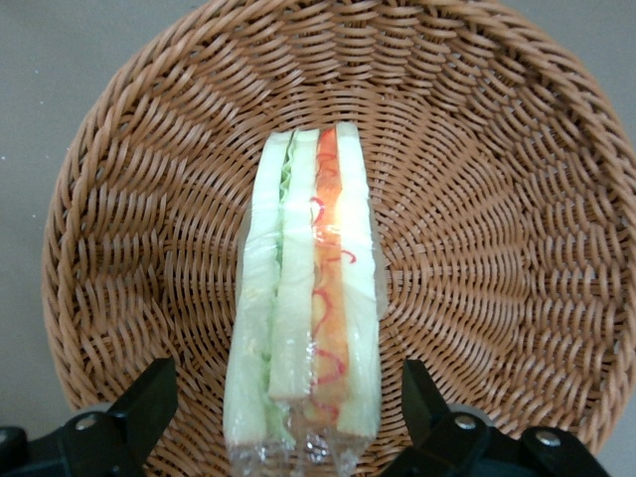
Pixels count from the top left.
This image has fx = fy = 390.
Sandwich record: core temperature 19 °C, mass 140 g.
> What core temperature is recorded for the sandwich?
19 °C
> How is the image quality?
Slightly soft, with dim, even lighting
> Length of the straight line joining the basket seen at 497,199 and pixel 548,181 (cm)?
2.7
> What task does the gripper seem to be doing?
Picking or placing a food item
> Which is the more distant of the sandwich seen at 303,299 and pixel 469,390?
pixel 469,390
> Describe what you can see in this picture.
A sandwich in clear plastic wrap lies in a round brown wicker basket on a grey surface, with two black gripper fingers at the bottom edge.
